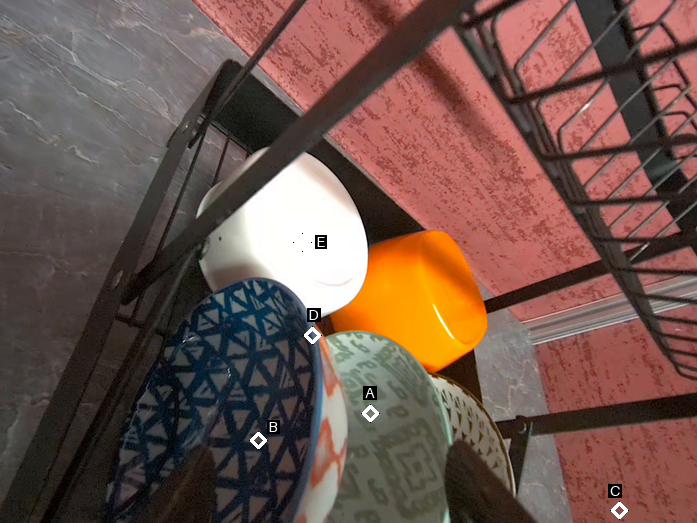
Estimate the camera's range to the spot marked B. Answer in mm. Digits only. 174
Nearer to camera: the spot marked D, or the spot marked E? spot marked D
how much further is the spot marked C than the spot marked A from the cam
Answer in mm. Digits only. 332
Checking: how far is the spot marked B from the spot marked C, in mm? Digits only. 631
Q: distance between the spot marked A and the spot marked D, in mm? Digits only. 121
